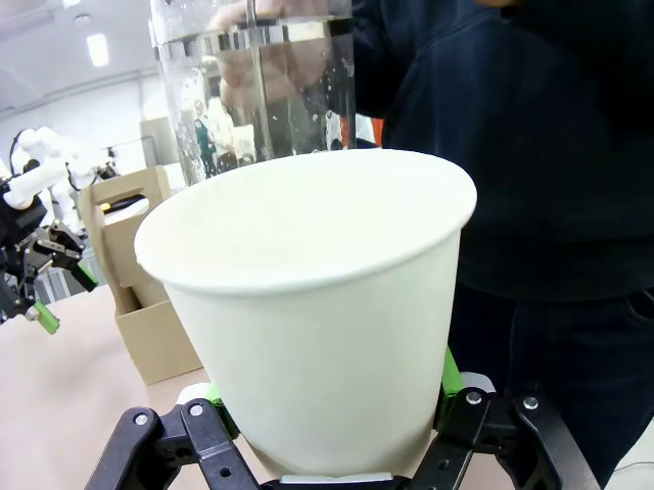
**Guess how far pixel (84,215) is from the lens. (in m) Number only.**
0.339

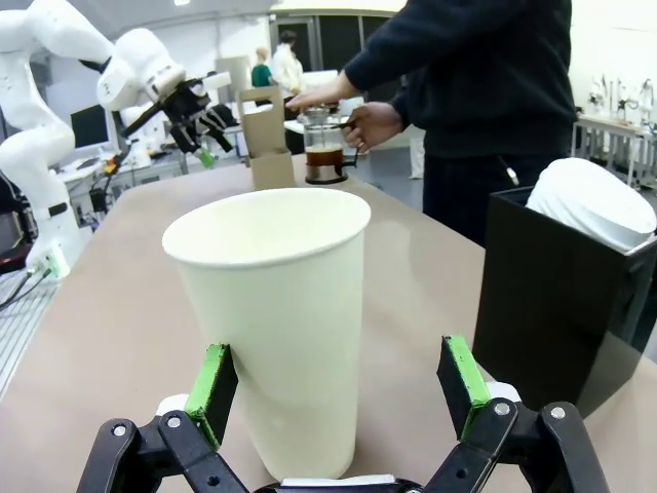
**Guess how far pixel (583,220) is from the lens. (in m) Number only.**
0.177

